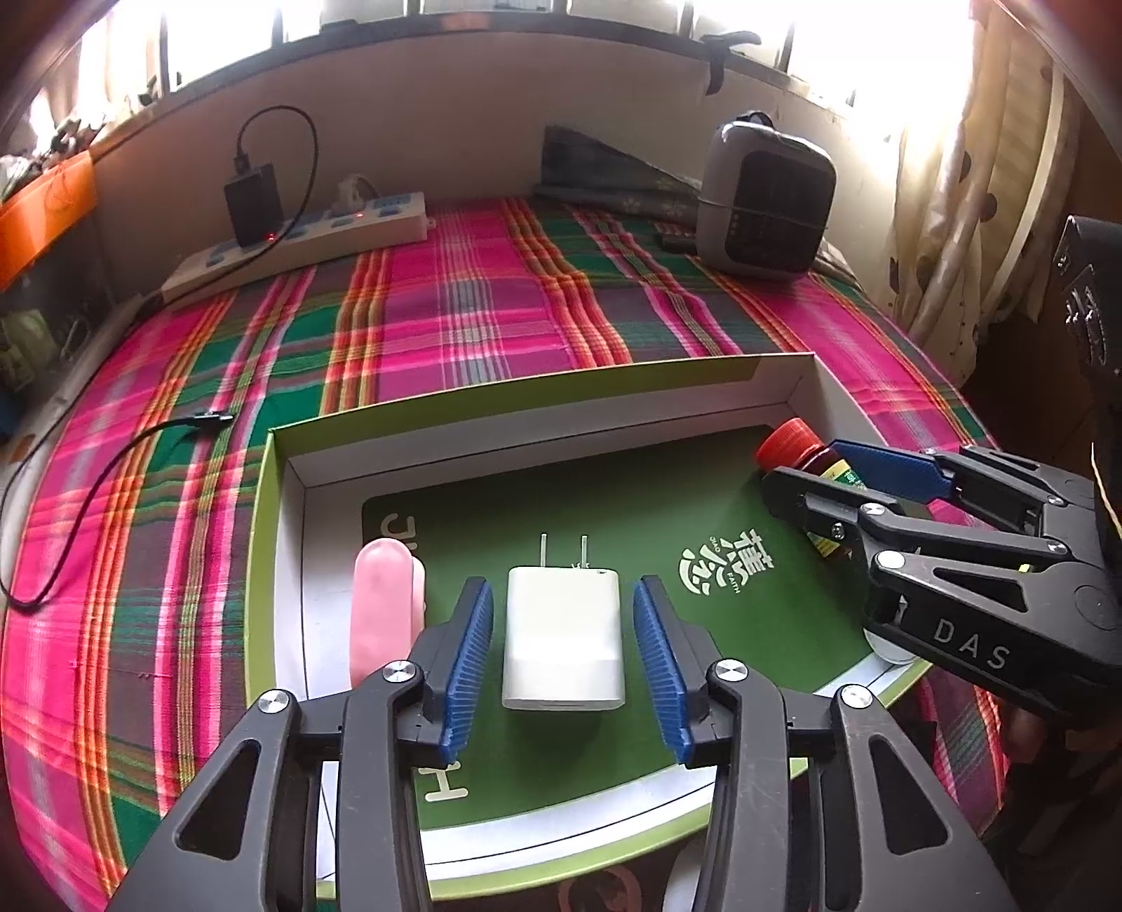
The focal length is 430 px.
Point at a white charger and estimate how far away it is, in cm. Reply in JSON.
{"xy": [562, 660], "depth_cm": 10.6}
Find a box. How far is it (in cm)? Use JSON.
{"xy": [539, 802], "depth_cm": 9.7}
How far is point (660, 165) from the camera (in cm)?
37.4
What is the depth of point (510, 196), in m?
0.381
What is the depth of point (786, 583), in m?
0.146
